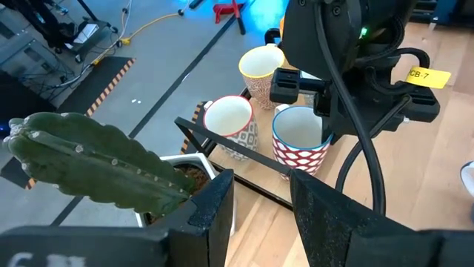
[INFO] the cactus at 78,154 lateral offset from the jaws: Left 139 mm.
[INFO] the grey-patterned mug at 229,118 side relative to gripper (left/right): Left.
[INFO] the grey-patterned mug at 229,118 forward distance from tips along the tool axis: 307 mm.
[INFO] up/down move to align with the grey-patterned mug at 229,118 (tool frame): Down 58 mm.
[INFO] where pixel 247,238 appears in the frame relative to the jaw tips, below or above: Below.
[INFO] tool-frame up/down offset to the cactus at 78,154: Down 24 mm.
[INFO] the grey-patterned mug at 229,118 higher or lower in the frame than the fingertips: Higher.
